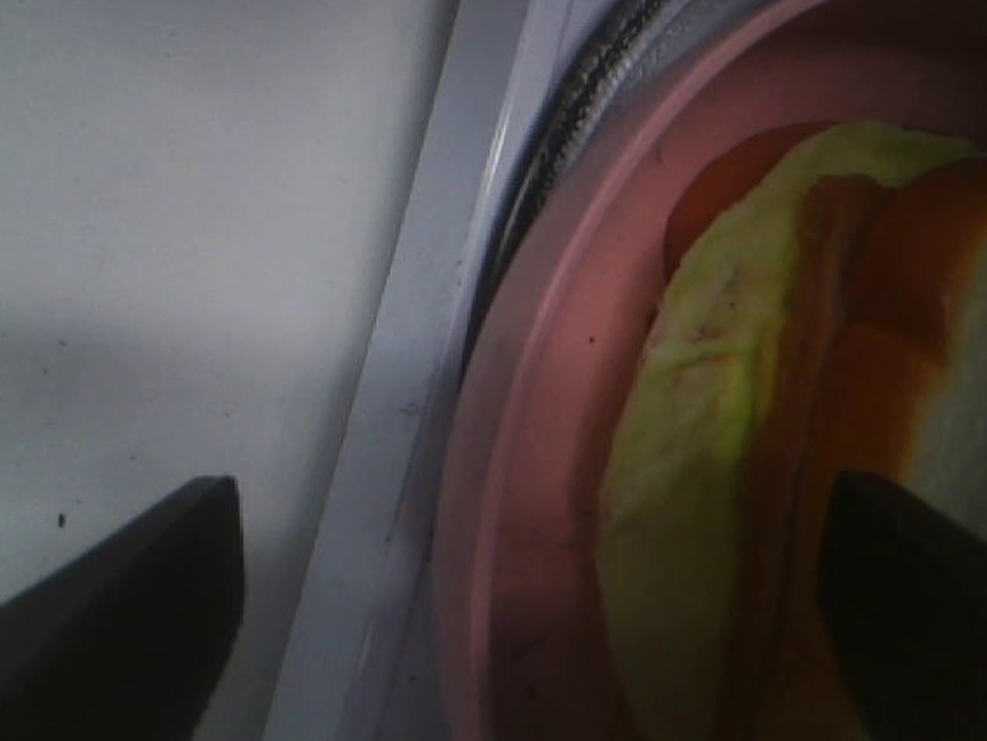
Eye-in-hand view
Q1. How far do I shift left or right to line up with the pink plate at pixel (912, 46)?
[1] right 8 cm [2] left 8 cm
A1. 1

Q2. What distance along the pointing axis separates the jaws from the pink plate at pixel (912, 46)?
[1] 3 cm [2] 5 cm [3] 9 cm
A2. 3

